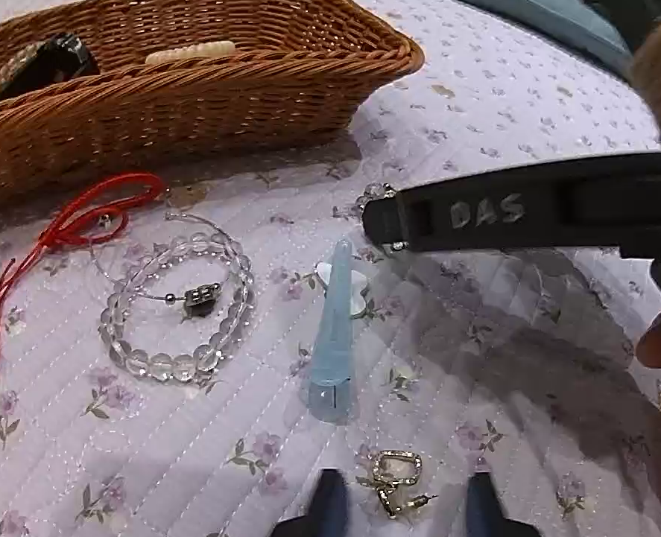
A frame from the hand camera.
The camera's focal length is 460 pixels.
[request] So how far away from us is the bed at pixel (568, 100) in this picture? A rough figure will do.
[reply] 0.43 m
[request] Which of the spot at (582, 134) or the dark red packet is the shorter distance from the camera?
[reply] dark red packet not visible
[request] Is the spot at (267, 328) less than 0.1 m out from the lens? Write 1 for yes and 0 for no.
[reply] 0
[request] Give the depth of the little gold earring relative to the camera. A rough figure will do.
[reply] 0.12 m
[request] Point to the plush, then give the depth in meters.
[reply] not in this picture
